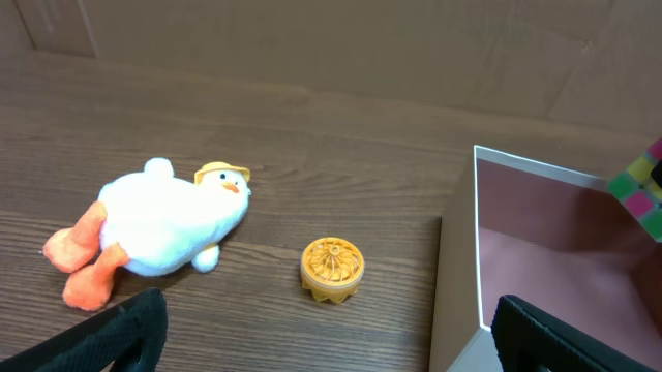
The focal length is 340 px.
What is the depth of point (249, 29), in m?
0.54
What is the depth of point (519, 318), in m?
0.08
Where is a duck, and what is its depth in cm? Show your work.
Position in the image: (157, 221)
Edges: (133, 173), (167, 272)
Span in pixels = √((167 - 133)² + (272 - 173)²) = 105 px
Real span ≈ 7.9 cm
Distance from the camera = focal length · real span / span in pixels = 340 · 7.9 / 105 = 25.6 cm
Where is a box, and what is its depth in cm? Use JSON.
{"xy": [545, 243], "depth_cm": 34.9}
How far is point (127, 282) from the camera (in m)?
0.26
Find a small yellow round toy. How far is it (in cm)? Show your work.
Position in the image: (332, 258)
Edges: (328, 299), (335, 237)
Span in pixels = √((335 - 328)² + (299 - 237)²) = 62 px
Real span ≈ 5.4 cm
Distance from the camera = focal length · real span / span in pixels = 340 · 5.4 / 62 = 29.6 cm
